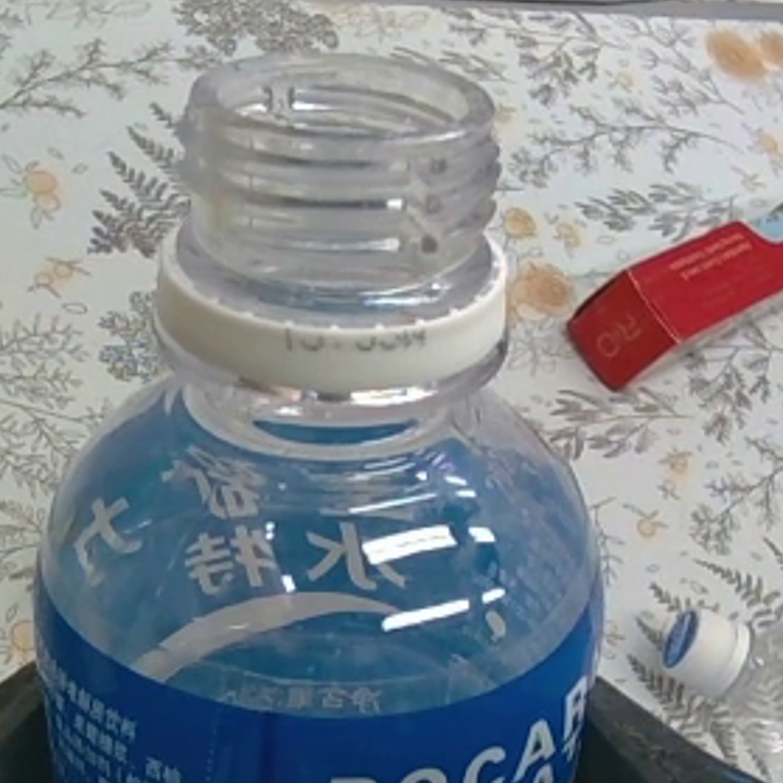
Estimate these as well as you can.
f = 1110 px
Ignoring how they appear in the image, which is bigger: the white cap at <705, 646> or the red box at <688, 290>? The red box
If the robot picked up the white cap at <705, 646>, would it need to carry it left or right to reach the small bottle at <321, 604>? Left
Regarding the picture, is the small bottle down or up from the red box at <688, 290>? Down
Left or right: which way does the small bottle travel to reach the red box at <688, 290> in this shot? Right
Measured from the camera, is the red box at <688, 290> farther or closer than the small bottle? Farther
